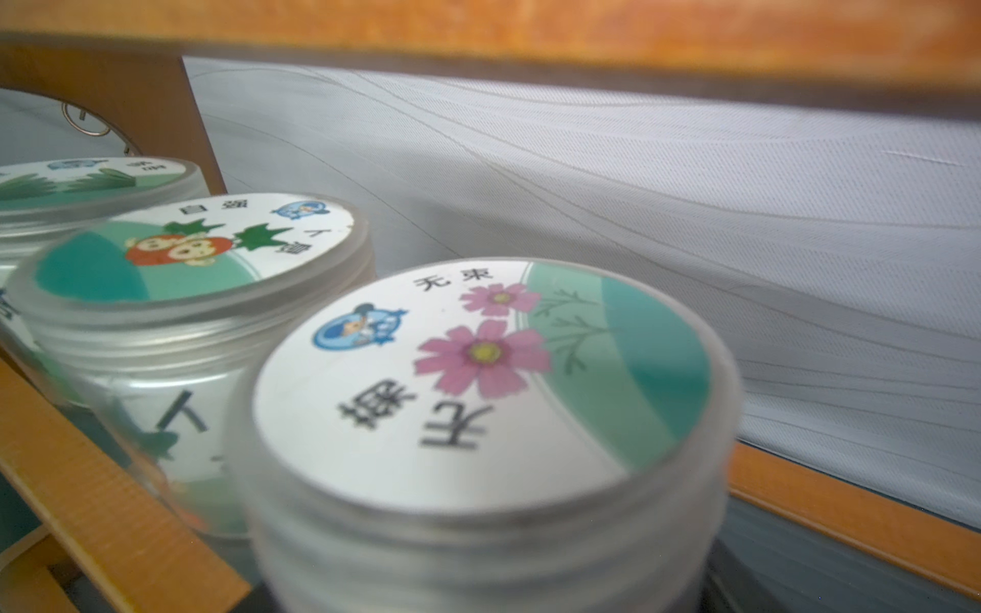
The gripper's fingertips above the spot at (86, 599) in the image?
Yes.
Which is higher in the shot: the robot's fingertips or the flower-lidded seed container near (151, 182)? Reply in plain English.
The flower-lidded seed container near (151, 182) is higher in the shot.
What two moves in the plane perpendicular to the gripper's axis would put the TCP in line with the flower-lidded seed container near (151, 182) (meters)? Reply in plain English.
To center the flower-lidded seed container near (151, 182) on the tool axis, the gripper moves 0.157 m to the left and 0.063 m up.
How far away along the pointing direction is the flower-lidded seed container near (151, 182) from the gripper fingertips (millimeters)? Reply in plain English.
Only counting the approach direction, the flower-lidded seed container near (151, 182) is forward of the fingertip plane by 93 mm.
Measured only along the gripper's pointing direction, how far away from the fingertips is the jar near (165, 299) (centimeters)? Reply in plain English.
The axial distance from the jaws to the jar near (165, 299) is 1.1 cm.
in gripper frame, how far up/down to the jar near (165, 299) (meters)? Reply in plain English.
The up/down move of the end effector in its own frame that lines it up with the jar near (165, 299) is 0.050 m up.
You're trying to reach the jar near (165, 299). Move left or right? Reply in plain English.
Compared with the jaws, the jar near (165, 299) is off to the left.
